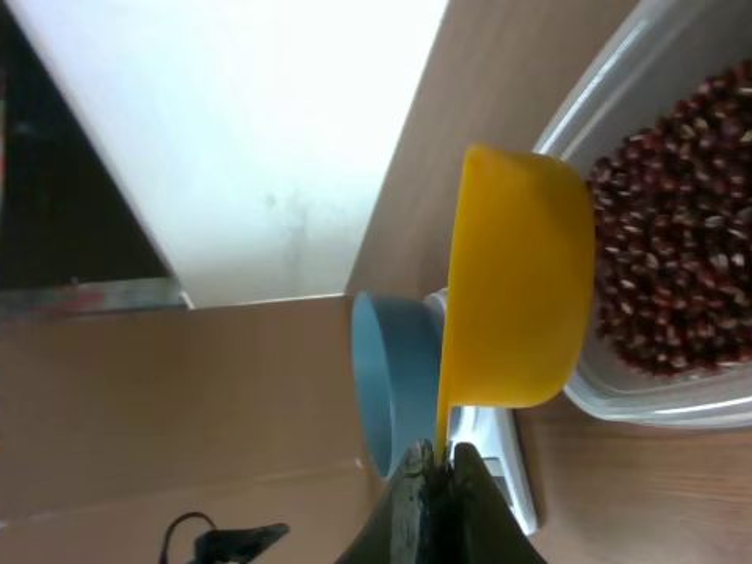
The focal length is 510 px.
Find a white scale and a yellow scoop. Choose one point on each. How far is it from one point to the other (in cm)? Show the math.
White scale: pixel (483, 428), depth: about 42.8 cm
Yellow scoop: pixel (522, 248), depth: about 9.9 cm
Gap across the image: about 13.1 cm
Depth gap = 42.8 - 9.9 = 32.9 cm
Total distance = sqrt(gap across the image^2 + depth gap^2) = sqrt(13.1^2 + 32.9^2) = 35.4 cm
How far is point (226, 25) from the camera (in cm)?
47.9
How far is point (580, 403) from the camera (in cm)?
19.6
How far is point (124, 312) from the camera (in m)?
1.176
